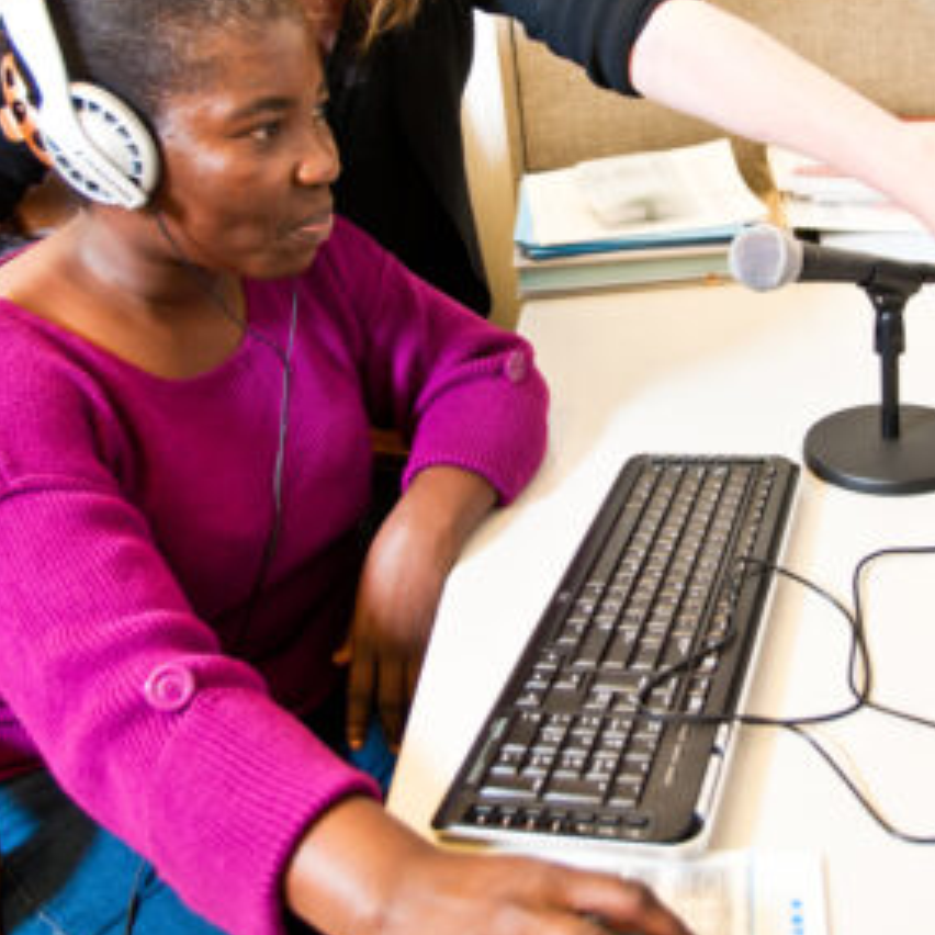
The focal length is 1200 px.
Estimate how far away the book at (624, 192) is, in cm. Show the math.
Edges: (514, 238), (762, 200)
Real size ≈ 33.5 cm
Size in the image = √((762 − 514)² + (238 − 200)²) = 251 px
Depth = focal length × real size / size in the image = 1200 × 33.5 / 251 = 160.2 cm
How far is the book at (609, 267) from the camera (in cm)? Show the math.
Edges: (516, 277), (728, 264)
Real size ≈ 26.8 cm
Size in the image = √((728 − 516)² + (277 − 264)²) = 212 px
Depth = focal length × real size / size in the image = 1200 × 26.8 / 212 = 151.7 cm
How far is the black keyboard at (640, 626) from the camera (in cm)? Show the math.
Edges: (674, 454), (563, 845)
Real size ≈ 26.0 cm
Size in the image = √((674 − 563)² + (845 − 454)²) = 406 px
Depth = focal length × real size / size in the image = 1200 × 26.0 / 406 = 76.8 cm
